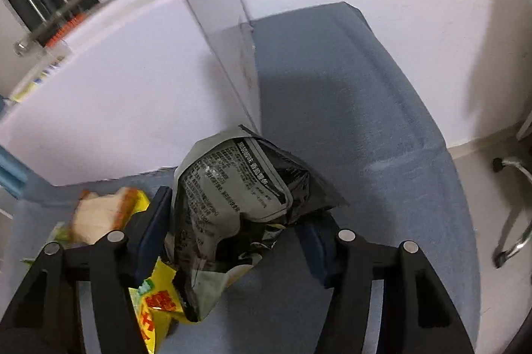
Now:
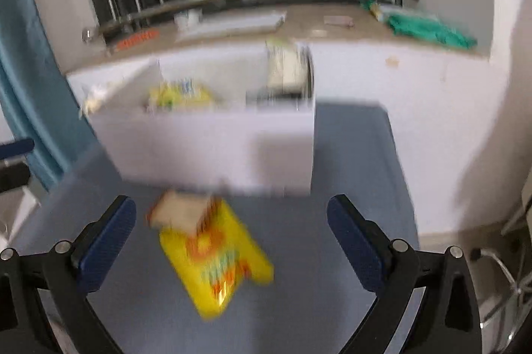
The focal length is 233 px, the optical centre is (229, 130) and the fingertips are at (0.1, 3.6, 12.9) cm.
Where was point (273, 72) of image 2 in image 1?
out of view
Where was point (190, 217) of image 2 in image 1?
[109, 216]
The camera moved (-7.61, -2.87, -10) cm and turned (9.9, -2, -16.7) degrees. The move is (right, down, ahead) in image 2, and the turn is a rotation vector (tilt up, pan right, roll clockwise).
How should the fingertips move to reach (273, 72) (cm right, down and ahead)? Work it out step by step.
Same point in image 1: out of view, so can't triangulate
Depth by eye ≈ 32.3 cm
Right of the camera ≈ 6.4 cm
Down from the camera ≈ -8.4 cm
Offset = (right, down, depth) - fingertips = (6.4, -8.4, 32.3) - (0.1, 3.6, 12.9) = (6.3, -12.0, 19.4) cm
Between the fingers? no
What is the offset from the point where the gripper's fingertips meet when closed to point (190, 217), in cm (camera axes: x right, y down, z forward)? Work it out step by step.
Same point in image 1: (109, 216)
Lens distortion: too large to triangulate
Depth by eye ≈ 24.2 cm
Right of the camera ≈ -4.3 cm
Down from the camera ≈ 9.5 cm
Offset = (right, down, depth) - fingertips = (-4.3, 9.5, 24.2) - (0.1, 3.6, 12.9) = (-4.4, 5.9, 11.3) cm
Between the fingers? no
